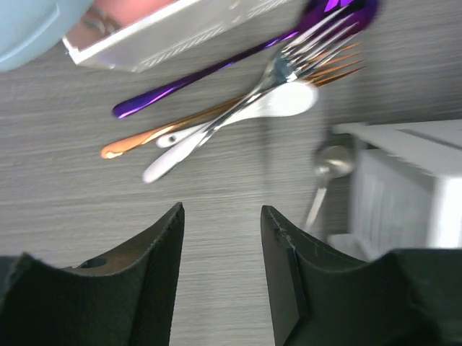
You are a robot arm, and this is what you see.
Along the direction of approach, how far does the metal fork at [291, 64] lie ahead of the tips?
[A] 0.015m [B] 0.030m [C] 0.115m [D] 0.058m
[C] 0.115m
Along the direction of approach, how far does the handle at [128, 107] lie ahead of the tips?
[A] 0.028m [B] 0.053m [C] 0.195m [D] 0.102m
[D] 0.102m
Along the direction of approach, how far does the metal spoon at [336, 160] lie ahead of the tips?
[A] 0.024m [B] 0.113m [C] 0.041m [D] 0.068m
[D] 0.068m
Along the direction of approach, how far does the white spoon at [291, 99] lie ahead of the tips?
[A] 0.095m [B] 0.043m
[A] 0.095m
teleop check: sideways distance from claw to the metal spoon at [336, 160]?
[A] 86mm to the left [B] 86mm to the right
[B] 86mm to the right
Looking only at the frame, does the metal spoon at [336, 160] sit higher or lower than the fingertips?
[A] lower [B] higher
[B] higher
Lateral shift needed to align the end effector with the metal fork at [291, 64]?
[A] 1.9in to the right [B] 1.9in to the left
[A] 1.9in to the right
